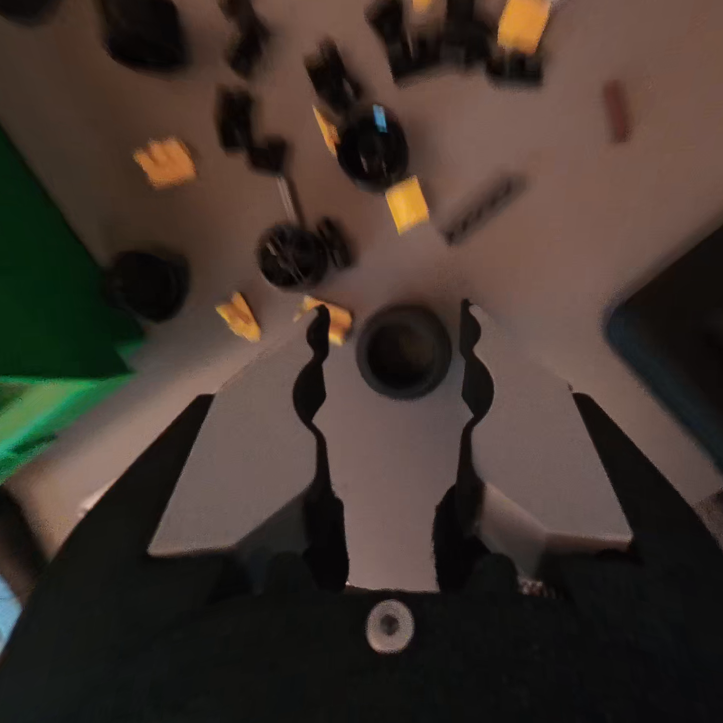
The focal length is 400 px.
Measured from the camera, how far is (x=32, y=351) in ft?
0.535

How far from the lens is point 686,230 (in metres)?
0.158

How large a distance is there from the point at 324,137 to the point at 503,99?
81 mm

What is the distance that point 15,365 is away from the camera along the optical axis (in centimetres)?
15.4

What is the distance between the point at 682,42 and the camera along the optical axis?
0.145m

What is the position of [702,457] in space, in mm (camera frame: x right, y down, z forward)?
(160, 45, 175)

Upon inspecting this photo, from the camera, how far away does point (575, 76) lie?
0.515 ft

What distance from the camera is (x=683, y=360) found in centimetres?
15.0

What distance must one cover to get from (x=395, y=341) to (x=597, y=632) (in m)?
0.112

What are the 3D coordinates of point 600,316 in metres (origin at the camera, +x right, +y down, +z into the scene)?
(0.111, -0.021, 0.174)

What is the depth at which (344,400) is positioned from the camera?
211 millimetres

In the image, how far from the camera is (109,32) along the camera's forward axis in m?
0.173

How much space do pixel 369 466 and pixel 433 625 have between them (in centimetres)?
16.6

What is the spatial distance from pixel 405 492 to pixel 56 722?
17.5cm

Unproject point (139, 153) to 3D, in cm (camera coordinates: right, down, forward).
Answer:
(-10.4, -10.2, 20.3)

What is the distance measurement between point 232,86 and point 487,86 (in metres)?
0.119

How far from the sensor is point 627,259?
16.6cm

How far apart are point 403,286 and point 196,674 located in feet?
0.543
